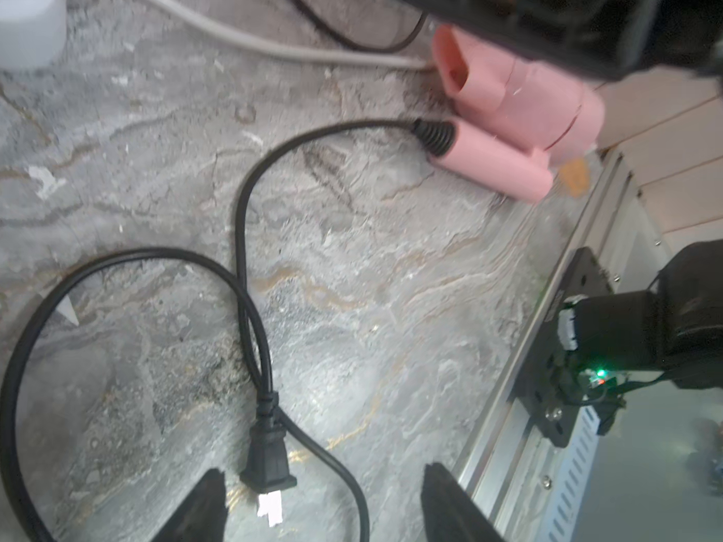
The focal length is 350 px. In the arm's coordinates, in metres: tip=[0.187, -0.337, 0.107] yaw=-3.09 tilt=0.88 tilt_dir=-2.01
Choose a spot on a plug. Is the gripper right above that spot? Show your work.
Plug: pixel (266, 475)
Spot straight below the gripper: (243, 444)
Gap right in the picture ≈ 0.006 m
Gap up in the picture ≈ -0.010 m
Picture right, in the arm's axes = (cos(yaw), sin(yaw)) = (cos(-3.09), sin(-3.09)) = (-0.999, -0.052)
Picture up, in the arm's axes = (-sin(yaw), cos(yaw)) = (0.052, -0.999)
Move = gap right * picture right + gap up * picture up = 0.006 * (-0.999, -0.052) + (-0.010) * (0.052, -0.999) = (-0.007, 0.010) m
Target = tip + move = (0.187, -0.337) + (-0.007, 0.010) = (0.180, -0.327) m
Distance to move = sqrt((-0.007)^2 + 0.010^2) = 0.012 m
Lined up (within 0.02 m)? 0.012 < 0.02, so yes
